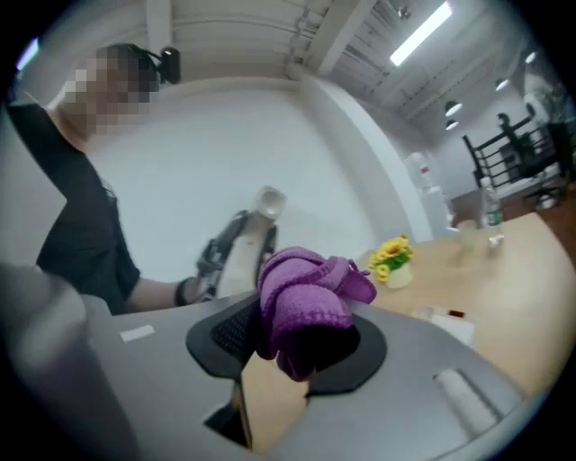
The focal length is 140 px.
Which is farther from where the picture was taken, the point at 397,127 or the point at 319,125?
the point at 397,127

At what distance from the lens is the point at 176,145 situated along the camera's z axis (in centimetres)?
64.8

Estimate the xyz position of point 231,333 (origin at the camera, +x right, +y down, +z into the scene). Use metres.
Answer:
(-0.032, 0.060, 0.063)

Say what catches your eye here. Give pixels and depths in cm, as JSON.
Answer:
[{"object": "handset", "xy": [252, 236], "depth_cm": 21.8}, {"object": "cloth", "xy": [303, 302], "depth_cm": 6.3}]

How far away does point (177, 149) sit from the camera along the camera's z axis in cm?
64.6

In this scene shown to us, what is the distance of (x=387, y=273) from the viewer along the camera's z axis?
16.00 inches

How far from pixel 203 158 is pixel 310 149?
77.4 centimetres

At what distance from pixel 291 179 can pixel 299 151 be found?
0.928 ft

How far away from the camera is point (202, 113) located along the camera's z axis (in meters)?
0.76

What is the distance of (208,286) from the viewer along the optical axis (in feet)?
0.65

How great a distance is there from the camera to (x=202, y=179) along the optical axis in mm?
665

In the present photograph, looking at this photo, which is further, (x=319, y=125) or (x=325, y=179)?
(x=319, y=125)

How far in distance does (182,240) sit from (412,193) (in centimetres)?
180.8

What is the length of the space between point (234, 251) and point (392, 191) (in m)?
1.18

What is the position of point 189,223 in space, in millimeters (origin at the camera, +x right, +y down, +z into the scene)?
(-492, -20, 593)

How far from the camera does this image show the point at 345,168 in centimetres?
108.7

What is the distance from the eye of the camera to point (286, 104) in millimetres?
1085

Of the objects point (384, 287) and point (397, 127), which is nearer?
point (384, 287)
